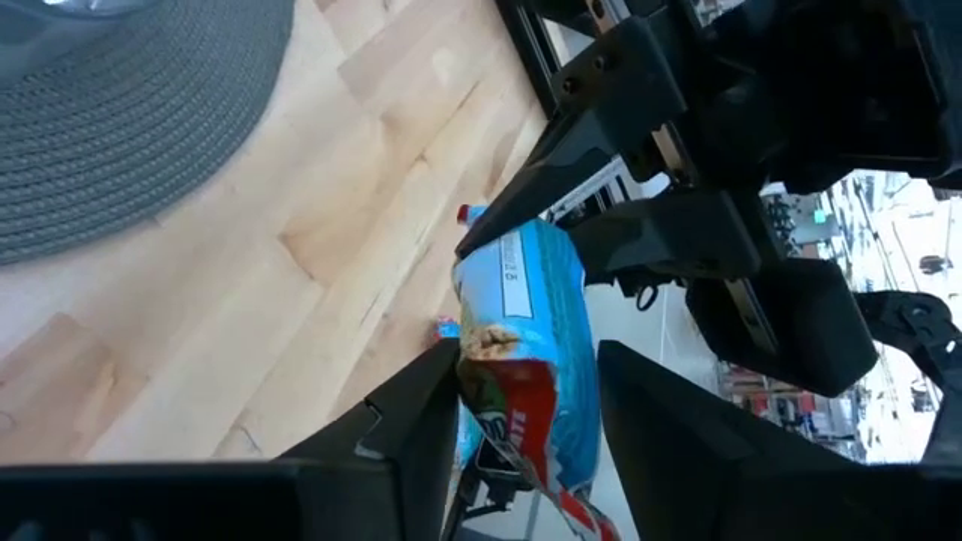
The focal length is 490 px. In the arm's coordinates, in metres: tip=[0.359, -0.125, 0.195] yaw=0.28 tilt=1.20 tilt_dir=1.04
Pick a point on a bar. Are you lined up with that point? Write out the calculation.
Bar: pixel (519, 331)
Where the gripper would land if lowered vertically: (530, 359)
Gap right in the picture ~ -0.010 m
Gap up in the picture ~ 0.005 m
Picture right, in the arm's axes = (cos(yaw), sin(yaw)) = (cos(0.28), sin(0.28)) = (0.961, 0.276)
Picture up, in the arm's axes = (-sin(yaw), cos(yaw)) = (-0.276, 0.961)
Move = gap right * picture right + gap up * picture up = -0.010 * (0.961, 0.276) + 0.005 * (-0.276, 0.961) = (-0.011, 0.002) m
New position = tip + move = (0.359, -0.125) + (-0.011, 0.002) = (0.348, -0.123) m
Length of the move = sqrt((-0.011)**2 + 0.002**2) = 0.011 m
Lined up (within 0.02 m)? 0.011 < 0.02, so yes
